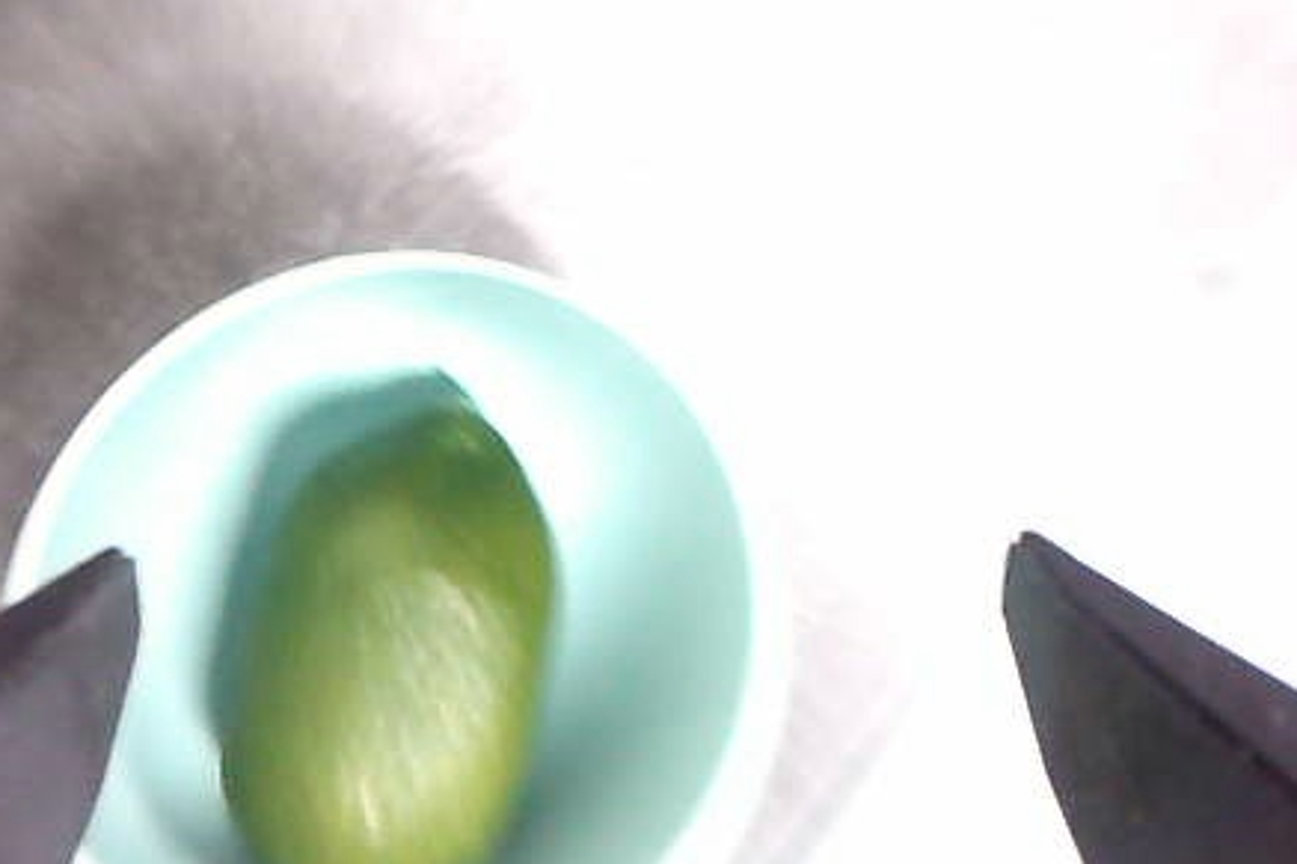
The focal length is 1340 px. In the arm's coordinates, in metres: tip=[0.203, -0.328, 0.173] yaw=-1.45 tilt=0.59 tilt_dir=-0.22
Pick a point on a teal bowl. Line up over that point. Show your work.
Teal bowl: pixel (663, 690)
Spot straight below the gripper: (448, 551)
Offset right in the picture ≈ 0.039 m
Offset up in the picture ≈ -0.024 m
Picture right, in the arm's axes = (cos(yaw), sin(yaw)) = (cos(-1.45), sin(-1.45)) = (0.121, -0.993)
Picture up, in the arm's axes = (-sin(yaw), cos(yaw)) = (0.993, 0.121)
Move = offset right * picture right + offset up * picture up = 0.039 * (0.121, -0.993) + (-0.024) * (0.993, 0.121) = (-0.019, -0.042) m
Target = tip + move = (0.203, -0.328) + (-0.019, -0.042) = (0.184, -0.370) m
Length of the move = sqrt((-0.019)^2 + (-0.042)^2) = 0.046 m
Lined up to begin with (within 0.02 m)? 0.046 >= 0.02, so no
